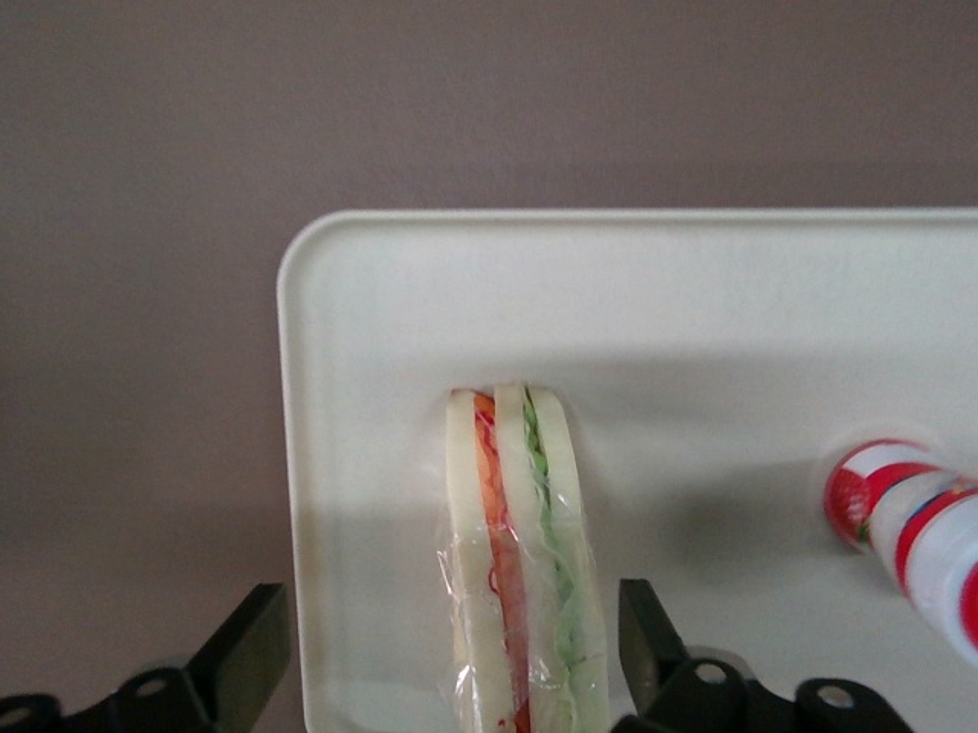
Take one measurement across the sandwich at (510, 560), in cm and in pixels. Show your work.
True size ≈ 4.7 cm
Edges: (452, 563), (592, 557)
Size in the image = sqrt((592 - 452)^2 + (563 - 557)^2) = 140 px
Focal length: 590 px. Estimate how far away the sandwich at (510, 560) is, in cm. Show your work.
Depth = focal length * true size / size in the image = 590 * 4.7 / 140 = 19.8 cm
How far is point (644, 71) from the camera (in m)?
0.220
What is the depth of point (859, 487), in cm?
21.9
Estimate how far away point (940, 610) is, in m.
0.167
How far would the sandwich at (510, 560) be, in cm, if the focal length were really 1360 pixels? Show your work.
Depth = focal length * true size / size in the image = 1360 * 4.7 / 140 = 45.7 cm
